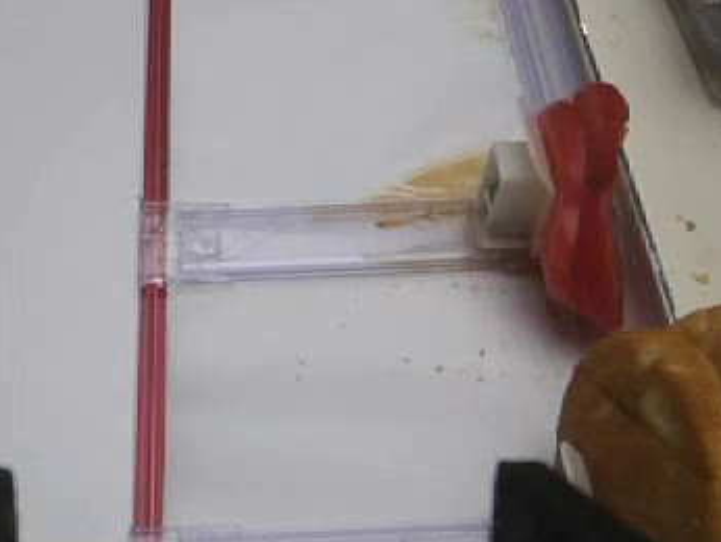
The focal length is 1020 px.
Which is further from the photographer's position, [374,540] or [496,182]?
[496,182]

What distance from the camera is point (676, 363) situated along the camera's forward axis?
0.928 ft

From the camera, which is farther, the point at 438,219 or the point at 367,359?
the point at 438,219

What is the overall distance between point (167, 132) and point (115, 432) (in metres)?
0.14

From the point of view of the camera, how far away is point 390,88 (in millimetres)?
457

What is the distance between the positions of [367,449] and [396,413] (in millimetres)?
18

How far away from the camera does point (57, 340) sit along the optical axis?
37.2cm

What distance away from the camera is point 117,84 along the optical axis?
44.9 cm

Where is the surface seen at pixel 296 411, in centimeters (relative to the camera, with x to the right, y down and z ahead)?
(-2.3, 5.0, 36.2)

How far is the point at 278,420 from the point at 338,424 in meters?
0.02

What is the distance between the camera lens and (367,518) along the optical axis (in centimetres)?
34.1

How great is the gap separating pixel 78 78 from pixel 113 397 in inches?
6.47

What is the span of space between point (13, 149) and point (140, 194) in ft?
0.20

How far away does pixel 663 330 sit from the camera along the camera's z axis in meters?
0.30

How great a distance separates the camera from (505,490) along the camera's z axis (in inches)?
4.45

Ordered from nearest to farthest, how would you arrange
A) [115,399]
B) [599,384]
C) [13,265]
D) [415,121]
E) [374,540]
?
[599,384], [374,540], [115,399], [13,265], [415,121]

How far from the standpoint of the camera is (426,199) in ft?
1.38

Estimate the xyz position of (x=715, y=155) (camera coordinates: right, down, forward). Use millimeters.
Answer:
(144, -47, 442)

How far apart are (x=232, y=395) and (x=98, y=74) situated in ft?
0.57

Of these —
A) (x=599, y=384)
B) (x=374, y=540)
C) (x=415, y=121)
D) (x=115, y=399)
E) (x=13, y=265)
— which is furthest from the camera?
(x=415, y=121)

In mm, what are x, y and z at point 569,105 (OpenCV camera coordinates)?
(75, -60, 384)

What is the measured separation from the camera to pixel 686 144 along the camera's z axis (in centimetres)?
44.4

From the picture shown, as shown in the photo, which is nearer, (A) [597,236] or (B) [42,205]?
(A) [597,236]
